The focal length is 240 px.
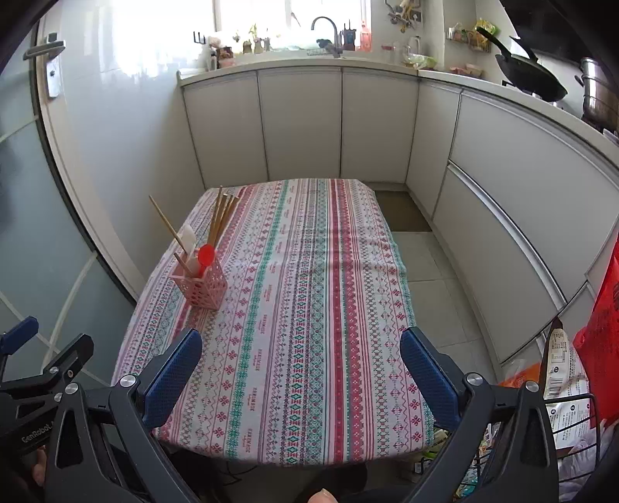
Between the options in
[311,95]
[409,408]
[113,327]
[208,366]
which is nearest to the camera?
[409,408]

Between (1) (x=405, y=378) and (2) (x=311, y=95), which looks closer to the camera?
(1) (x=405, y=378)

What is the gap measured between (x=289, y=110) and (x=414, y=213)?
2.857 ft

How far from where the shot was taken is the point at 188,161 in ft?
3.57

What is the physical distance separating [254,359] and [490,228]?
78.3 cm

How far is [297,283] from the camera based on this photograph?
1.634 ft

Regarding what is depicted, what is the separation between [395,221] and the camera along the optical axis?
116.3cm

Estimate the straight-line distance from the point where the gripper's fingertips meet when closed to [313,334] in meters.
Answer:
0.30

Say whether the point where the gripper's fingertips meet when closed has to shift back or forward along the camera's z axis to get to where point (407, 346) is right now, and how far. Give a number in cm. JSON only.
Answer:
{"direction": "back", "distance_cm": 2.7}

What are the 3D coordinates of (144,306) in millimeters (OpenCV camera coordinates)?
(-364, 103, 455)

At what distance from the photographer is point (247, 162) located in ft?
4.00

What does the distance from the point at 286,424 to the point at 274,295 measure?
25.3 centimetres

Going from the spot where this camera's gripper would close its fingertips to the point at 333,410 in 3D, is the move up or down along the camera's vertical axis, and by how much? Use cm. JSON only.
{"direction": "down", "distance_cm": 19.7}

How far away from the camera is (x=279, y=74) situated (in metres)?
0.87

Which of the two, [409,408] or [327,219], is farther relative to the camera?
[327,219]

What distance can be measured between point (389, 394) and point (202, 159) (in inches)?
54.29

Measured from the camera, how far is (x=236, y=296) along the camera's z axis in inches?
18.83

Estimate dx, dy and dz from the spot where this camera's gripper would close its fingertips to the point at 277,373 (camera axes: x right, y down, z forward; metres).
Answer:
(-0.044, 0.151, 0.237)

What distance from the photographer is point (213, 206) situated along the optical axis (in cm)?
73.2

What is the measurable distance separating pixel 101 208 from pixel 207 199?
0.40m

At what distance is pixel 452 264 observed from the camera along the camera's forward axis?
2.935 feet

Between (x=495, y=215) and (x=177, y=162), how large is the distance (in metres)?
1.34

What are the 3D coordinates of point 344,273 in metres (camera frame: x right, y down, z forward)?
(0.090, 0.027, 0.510)

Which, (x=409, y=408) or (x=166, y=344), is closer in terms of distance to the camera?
(x=409, y=408)

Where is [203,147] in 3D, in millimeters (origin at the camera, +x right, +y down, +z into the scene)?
(-552, -636, 1132)

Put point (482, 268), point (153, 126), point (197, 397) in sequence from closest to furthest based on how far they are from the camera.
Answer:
point (197, 397) < point (482, 268) < point (153, 126)

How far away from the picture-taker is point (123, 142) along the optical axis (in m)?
0.58
